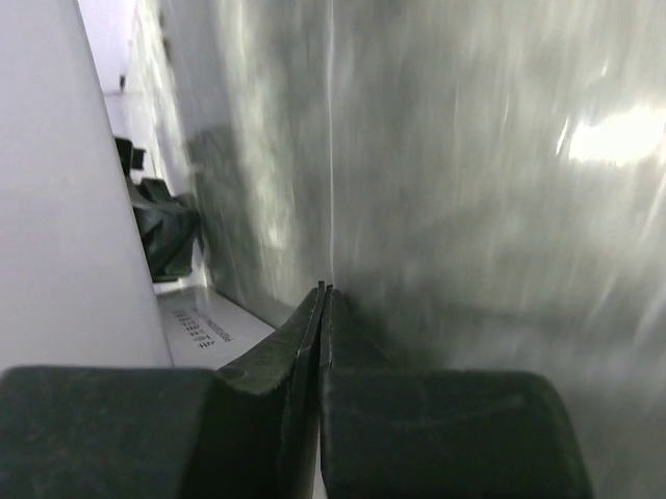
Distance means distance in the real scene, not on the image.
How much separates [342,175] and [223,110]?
0.123 meters

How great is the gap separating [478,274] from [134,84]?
56.2 centimetres

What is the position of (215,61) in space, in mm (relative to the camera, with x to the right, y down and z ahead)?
(-66, -98, 214)

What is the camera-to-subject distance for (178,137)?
344mm

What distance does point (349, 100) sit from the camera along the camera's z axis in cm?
11.7

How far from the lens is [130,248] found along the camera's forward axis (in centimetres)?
17.5

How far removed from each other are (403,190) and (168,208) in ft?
0.867

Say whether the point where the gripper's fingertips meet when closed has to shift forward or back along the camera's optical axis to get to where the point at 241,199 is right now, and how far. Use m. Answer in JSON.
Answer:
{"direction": "forward", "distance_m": 0.076}

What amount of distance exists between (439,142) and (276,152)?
94mm

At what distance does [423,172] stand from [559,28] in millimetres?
40

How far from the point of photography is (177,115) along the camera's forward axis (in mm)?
329

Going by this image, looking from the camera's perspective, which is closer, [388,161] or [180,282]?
[388,161]

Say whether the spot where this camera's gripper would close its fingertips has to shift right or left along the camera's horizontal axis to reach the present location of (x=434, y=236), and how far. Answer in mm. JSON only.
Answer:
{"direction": "right", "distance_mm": 28}

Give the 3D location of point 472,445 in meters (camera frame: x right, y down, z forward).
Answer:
(0.010, 0.015, 0.030)

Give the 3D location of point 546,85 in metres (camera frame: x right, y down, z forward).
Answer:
(0.034, -0.027, 0.067)

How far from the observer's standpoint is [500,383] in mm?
33

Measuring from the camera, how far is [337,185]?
5.23 inches

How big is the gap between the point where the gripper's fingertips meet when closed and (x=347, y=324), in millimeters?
44

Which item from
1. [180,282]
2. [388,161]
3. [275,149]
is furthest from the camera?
[180,282]

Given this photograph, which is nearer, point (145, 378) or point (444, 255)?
point (145, 378)

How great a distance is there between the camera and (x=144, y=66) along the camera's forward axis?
0.429m

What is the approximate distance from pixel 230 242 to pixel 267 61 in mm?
134

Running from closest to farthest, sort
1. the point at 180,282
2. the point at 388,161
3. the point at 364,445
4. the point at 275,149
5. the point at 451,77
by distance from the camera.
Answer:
1. the point at 364,445
2. the point at 451,77
3. the point at 388,161
4. the point at 275,149
5. the point at 180,282

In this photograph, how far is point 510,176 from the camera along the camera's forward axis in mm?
77

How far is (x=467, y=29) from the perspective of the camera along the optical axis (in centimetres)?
7.8

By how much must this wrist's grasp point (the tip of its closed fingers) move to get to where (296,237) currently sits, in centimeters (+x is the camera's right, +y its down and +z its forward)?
(-1.3, -2.3, 2.2)
